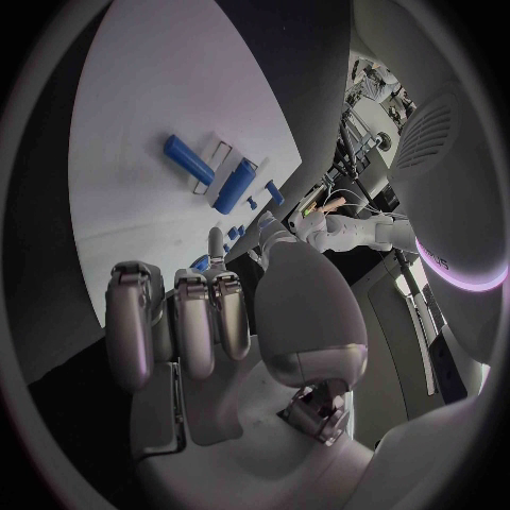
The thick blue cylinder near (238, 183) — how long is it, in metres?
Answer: Roughly 0.061 m at its longest.
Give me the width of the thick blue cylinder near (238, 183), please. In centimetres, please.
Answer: It measures about 2.2 cm.
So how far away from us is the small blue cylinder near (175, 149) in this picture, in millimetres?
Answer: Roughly 86 mm.
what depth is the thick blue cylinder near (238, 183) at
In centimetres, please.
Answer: Approximately 16.0 cm.
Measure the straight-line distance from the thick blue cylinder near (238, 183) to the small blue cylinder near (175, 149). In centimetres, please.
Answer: Approximately 8.5 cm.
